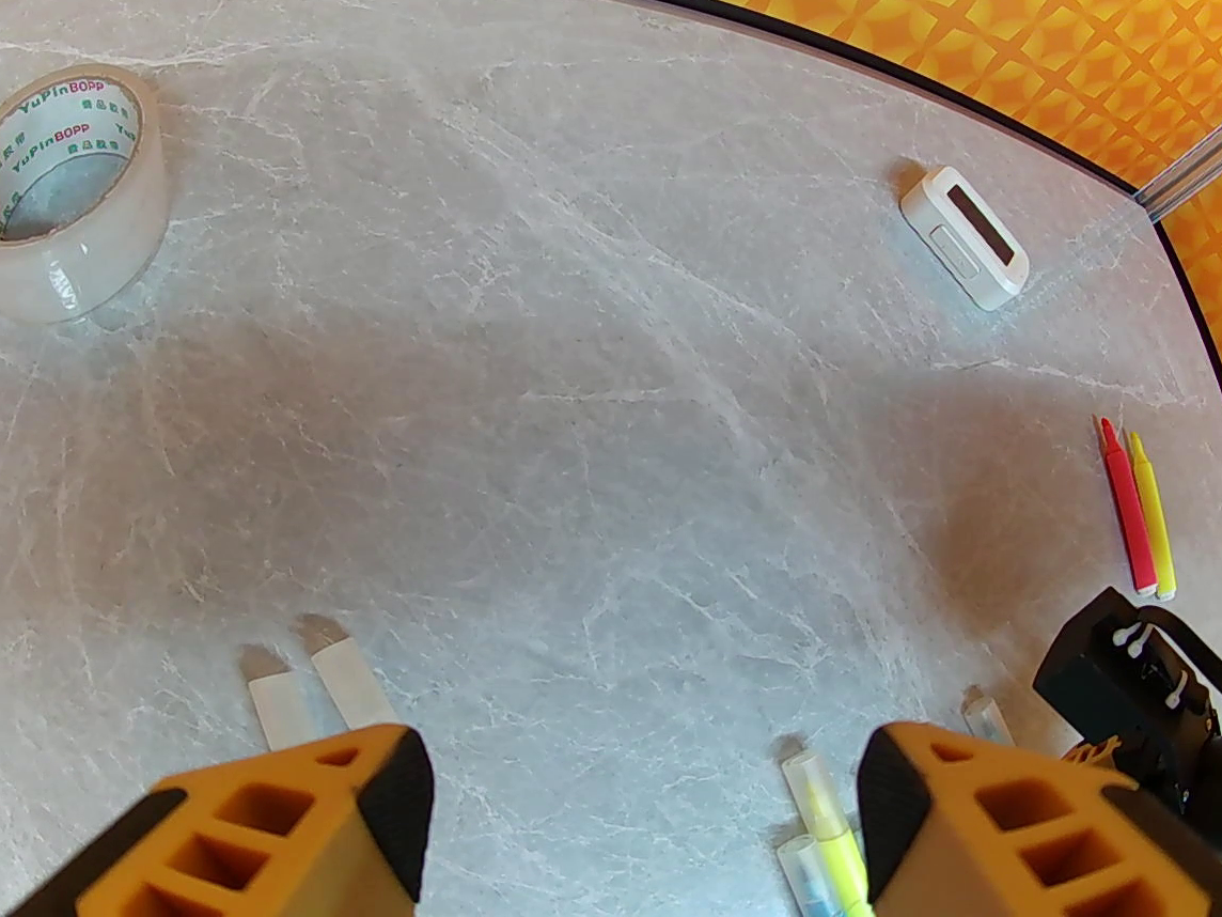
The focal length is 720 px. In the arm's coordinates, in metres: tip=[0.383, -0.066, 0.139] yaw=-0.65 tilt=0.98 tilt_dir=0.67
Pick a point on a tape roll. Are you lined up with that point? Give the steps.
Tape roll: pixel (59, 212)
Where the gripper would land, going straight down: (447, 724)
Gap right in the image ≈ -0.184 m
Gap up in the image ≈ 0.165 m
Image right, in the arm's axes = (cos(yaw), sin(yaw)) = (cos(-0.65), sin(-0.65)) = (0.796, -0.605)
Image up, in the arm's axes = (-sin(yaw), cos(yaw)) = (0.605, 0.796)
Move = gap right × image right + gap up × image up = -0.184 × (0.796, -0.605) + 0.165 × (0.605, 0.796) = (-0.047, 0.243) m
Target = tip + move = (0.383, -0.066) + (-0.047, 0.243) = (0.336, 0.177) m
Distance to move = √((-0.047)² + 0.243²) = 0.248 m
Lined up (within 0.02 m)? 0.248 ≥ 0.02, so no
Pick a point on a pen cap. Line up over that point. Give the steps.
Pen cap: pixel (804, 771)
Where the gripper would land, going straight down: (447, 724)
Gap right in the image ≈ 0.126 m
Gap up in the image ≈ -0.021 m
Image right, in the arm's axes = (cos(yaw), sin(yaw)) = (cos(-0.65), sin(-0.65)) = (0.796, -0.605)
Image up, in the arm's axes = (-sin(yaw), cos(yaw)) = (0.605, 0.796)
Move = gap right × image right + gap up × image up = 0.126 × (0.796, -0.605) + (-0.021) × (0.605, 0.796) = (0.088, -0.093) m
Target = tip + move = (0.383, -0.066) + (0.088, -0.093) = (0.471, -0.159) m
Distance to move = √(0.088² + (-0.093)²) = 0.128 m
Lined up to begin with (within 0.02 m)? 0.128 ≥ 0.02, so no
